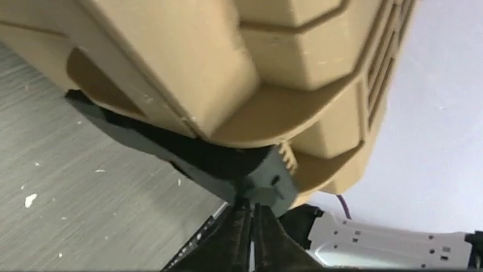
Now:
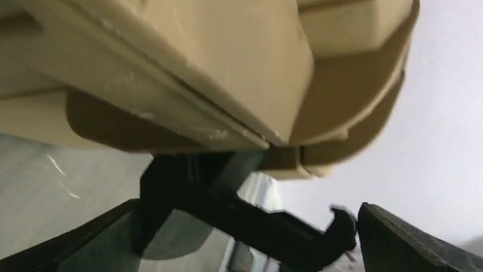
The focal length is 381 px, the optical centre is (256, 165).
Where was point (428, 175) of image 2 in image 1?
[454, 180]
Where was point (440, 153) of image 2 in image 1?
[473, 163]
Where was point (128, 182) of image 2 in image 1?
hidden
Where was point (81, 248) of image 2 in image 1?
on the gripper
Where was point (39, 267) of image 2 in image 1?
on the gripper
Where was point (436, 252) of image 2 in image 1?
on the gripper
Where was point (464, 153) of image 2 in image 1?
out of view
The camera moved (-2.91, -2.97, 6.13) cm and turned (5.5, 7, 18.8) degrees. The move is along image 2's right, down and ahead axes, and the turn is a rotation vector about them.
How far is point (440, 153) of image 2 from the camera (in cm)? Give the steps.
Match in image 1: (473, 163)
Lens distortion: small
Without the rotation = (473, 163) rotated by (-5.5, -7, -18.8) degrees = (410, 140)
Shift in x = 410 − 440 = -30 px
Pixels from centre = 410 − 256 = 154 px
Depth = (focal length × move right − pixels from centre × move ahead) ÷ shift = (381 × (-2.91) − 154 × 6.13) ÷ (-30) = (-1108.71 − 944.02) ÷ (-30) = -2052.73 ÷ (-30) = 68.4 cm
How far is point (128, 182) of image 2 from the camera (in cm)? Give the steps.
Match in image 1: hidden, so can't triangulate
Depth ≈ 33.7 cm
